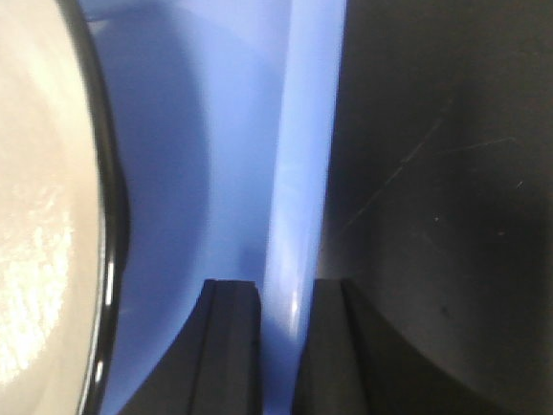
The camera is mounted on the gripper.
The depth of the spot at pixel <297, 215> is 10.2 centimetres.
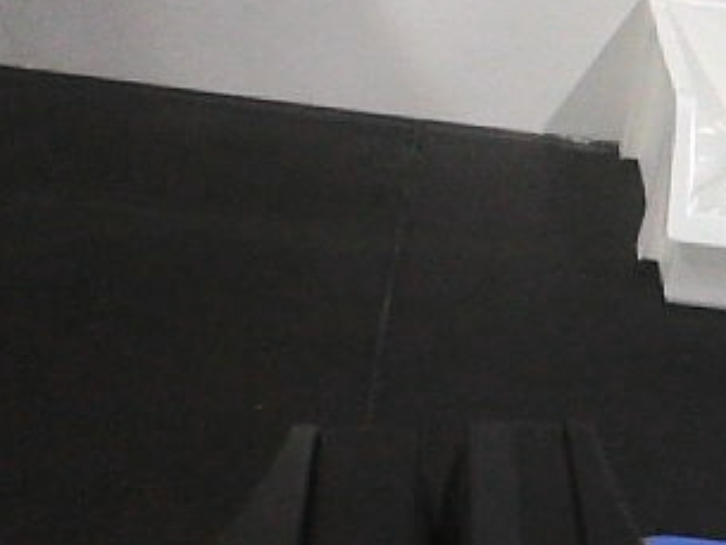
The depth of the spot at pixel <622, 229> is 69.3 centimetres.
